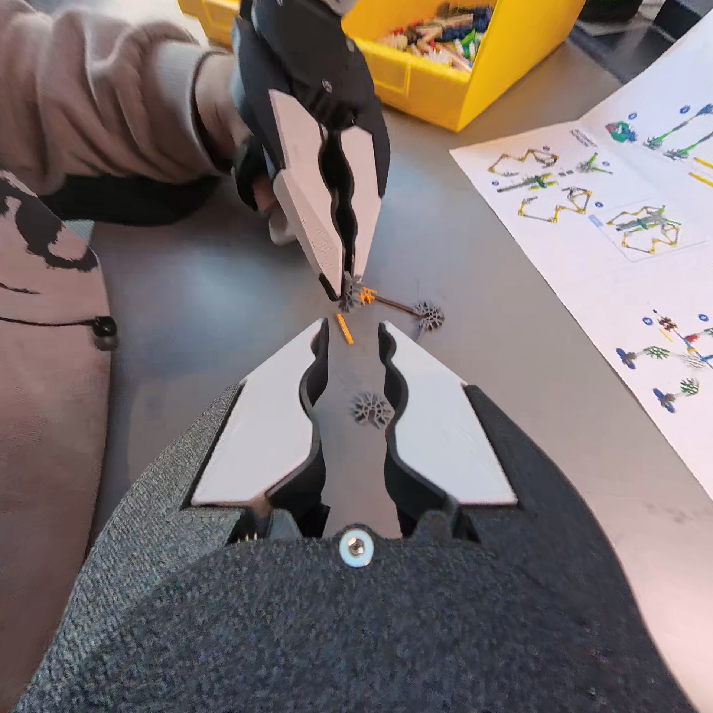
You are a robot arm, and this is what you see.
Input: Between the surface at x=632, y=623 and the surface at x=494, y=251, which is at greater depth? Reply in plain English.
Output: The surface at x=494, y=251 is the more distant one.
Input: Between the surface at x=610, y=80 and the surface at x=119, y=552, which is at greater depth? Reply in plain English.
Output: The surface at x=610, y=80 is the more distant one.
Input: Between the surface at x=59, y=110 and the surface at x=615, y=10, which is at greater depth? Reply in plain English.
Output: The surface at x=615, y=10 is the more distant one.
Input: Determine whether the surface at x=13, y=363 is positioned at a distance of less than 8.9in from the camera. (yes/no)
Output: Yes.
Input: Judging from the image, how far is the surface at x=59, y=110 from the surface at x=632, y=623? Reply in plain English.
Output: They're about 15.5in apart.
